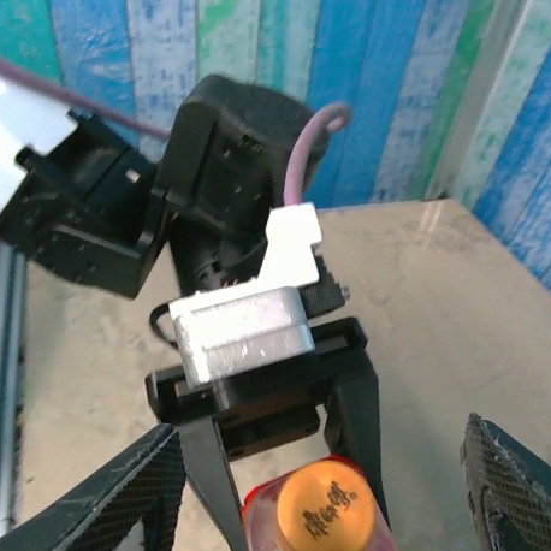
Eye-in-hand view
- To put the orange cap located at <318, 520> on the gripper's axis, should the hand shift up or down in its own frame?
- Down.
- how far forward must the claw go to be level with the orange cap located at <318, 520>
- About 0.016 m.
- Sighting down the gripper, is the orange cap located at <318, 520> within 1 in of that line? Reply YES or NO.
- NO.
